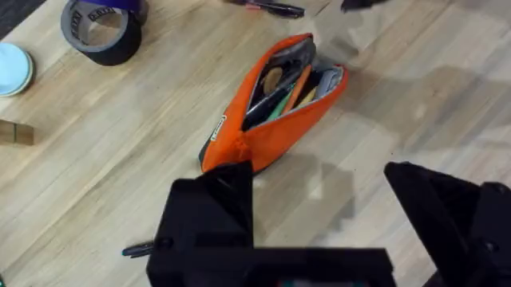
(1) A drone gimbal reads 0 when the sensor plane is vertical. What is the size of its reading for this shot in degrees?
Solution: 83°.
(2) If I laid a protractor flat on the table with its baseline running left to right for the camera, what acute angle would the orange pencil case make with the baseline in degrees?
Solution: 51°.
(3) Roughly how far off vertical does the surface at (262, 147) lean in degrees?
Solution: 36°.
